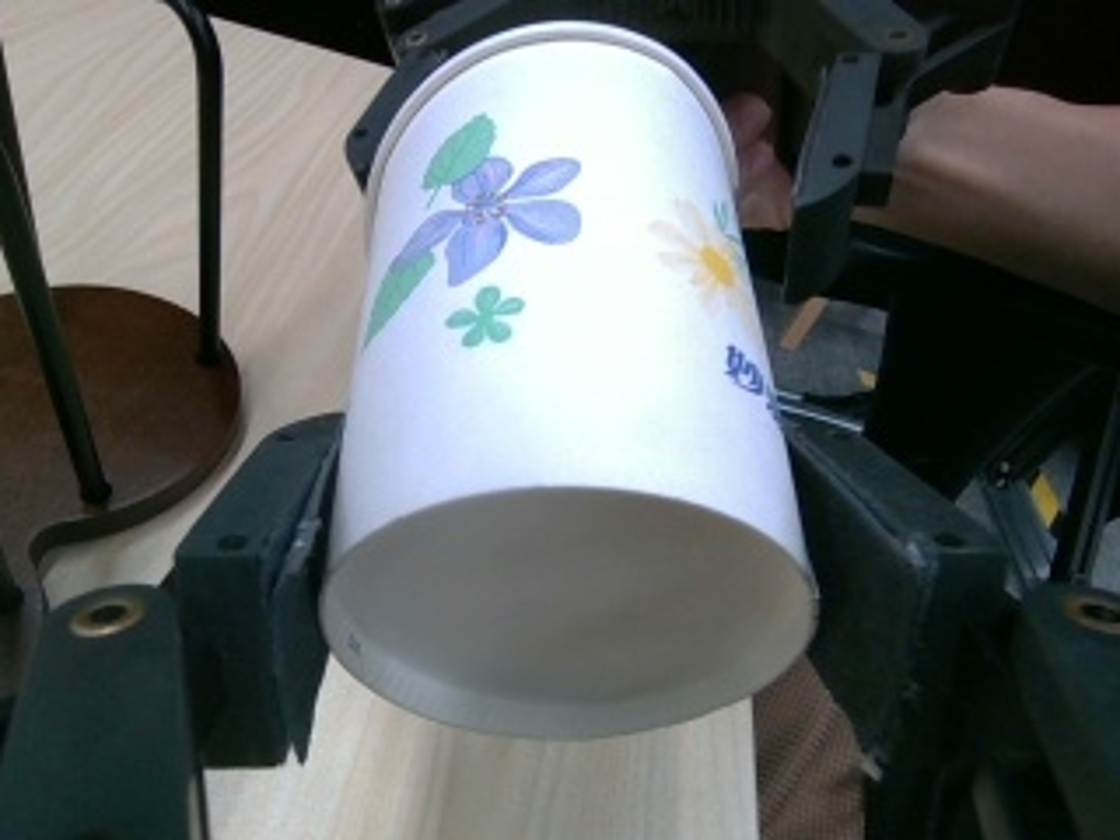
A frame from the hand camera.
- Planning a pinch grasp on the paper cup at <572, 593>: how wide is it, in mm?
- 43 millimeters
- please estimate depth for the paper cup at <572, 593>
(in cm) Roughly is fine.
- 7 centimeters
